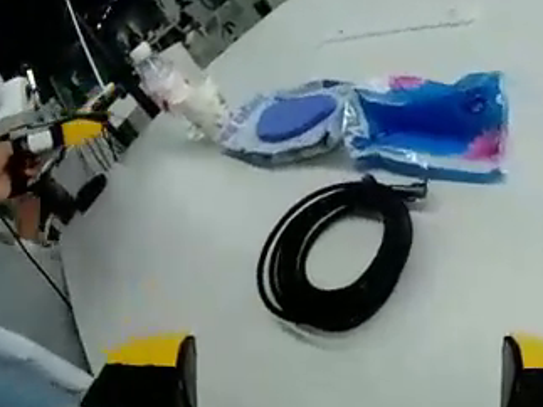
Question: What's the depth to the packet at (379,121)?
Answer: Roughly 27.7 cm.

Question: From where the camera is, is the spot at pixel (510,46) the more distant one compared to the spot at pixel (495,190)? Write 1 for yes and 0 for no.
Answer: 1

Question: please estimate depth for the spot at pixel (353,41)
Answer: Roughly 47.4 cm.

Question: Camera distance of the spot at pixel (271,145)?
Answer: Roughly 37.3 cm.

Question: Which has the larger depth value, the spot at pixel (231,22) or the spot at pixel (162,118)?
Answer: The spot at pixel (231,22).

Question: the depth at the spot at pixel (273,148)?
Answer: Roughly 36.3 cm.

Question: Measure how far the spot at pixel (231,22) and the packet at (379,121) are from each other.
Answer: Roughly 486.3 cm.

